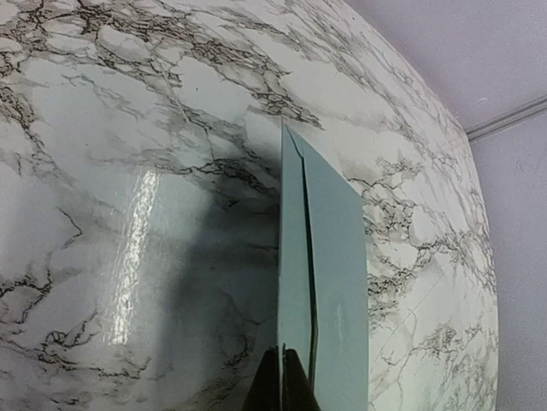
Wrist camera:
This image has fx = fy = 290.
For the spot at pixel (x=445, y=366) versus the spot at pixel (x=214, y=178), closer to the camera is the spot at pixel (x=214, y=178).
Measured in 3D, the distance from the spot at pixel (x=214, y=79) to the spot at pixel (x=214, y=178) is 73 mm.
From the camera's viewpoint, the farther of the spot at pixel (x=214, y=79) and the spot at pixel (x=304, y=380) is the spot at pixel (x=214, y=79).
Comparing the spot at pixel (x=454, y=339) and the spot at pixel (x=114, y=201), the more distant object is the spot at pixel (x=454, y=339).
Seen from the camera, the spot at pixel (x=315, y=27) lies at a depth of 286 mm.
